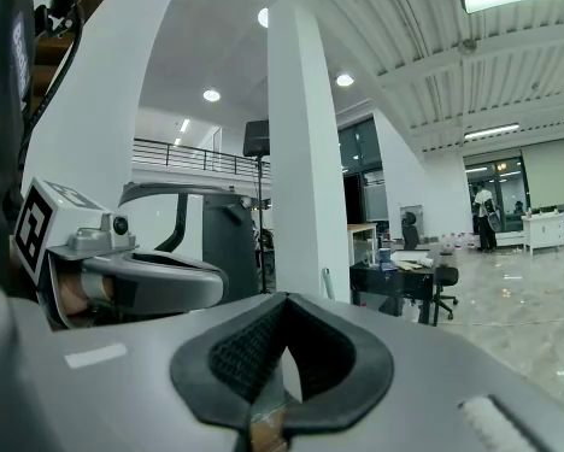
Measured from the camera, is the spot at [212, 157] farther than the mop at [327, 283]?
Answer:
yes
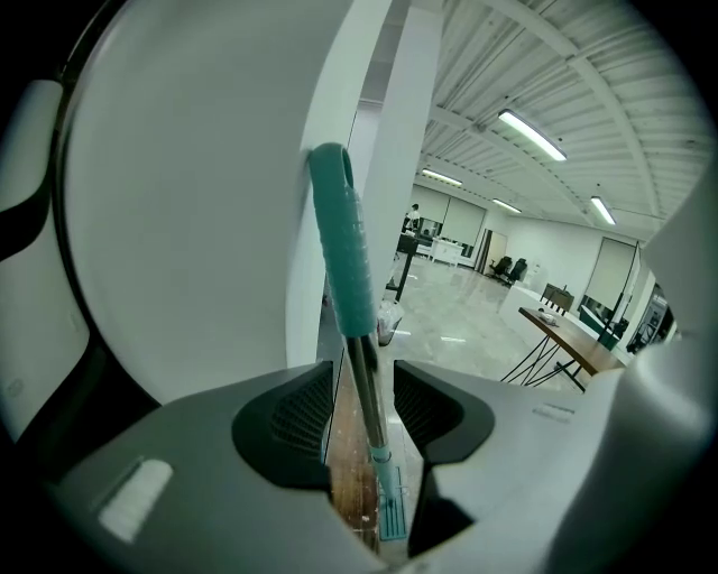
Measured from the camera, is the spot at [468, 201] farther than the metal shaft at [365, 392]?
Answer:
yes
